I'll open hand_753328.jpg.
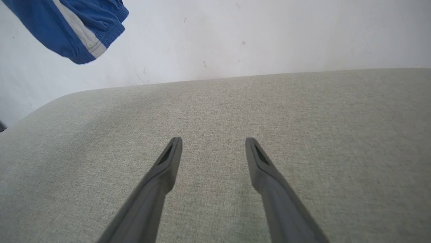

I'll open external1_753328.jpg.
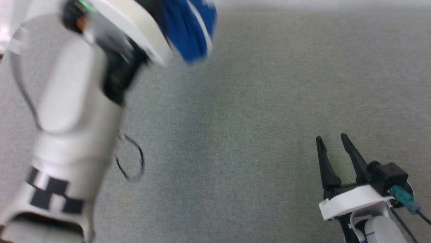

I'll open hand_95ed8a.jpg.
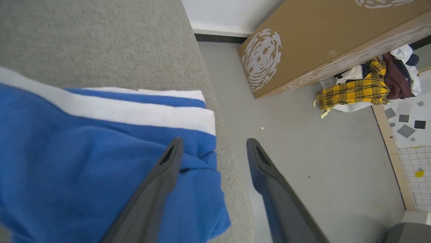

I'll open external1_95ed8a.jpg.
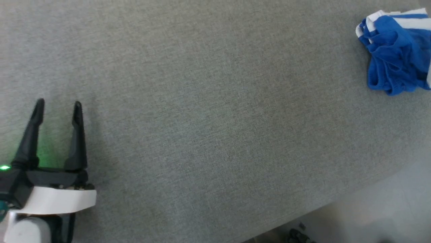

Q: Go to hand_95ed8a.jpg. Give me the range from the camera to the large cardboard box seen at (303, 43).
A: Seen from the camera, the large cardboard box seen at (303, 43) lies at a depth of 53.1 centimeters.
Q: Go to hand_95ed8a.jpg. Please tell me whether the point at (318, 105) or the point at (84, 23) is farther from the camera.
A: Of the point at (318, 105) and the point at (84, 23), the one sitting further away is the point at (318, 105).
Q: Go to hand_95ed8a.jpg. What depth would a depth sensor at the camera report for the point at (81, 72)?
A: The scene depth at the point at (81, 72) is 14.2 centimeters.
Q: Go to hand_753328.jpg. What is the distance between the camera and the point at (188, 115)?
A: The depth of the point at (188, 115) is 25.7 centimeters.
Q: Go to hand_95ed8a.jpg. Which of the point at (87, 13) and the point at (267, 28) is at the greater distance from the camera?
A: Of the point at (87, 13) and the point at (267, 28), the more distant from the viewpoint is the point at (267, 28).
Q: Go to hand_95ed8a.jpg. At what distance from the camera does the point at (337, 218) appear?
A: Looking through the camera, the point at (337, 218) is about 77.7 centimeters away.
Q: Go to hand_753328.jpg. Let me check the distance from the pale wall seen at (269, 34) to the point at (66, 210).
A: The pale wall seen at (269, 34) and the point at (66, 210) sit about 50.9 centimeters from each other.
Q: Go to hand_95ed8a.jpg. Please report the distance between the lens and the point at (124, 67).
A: From the lens, the point at (124, 67) is about 16.5 centimeters away.
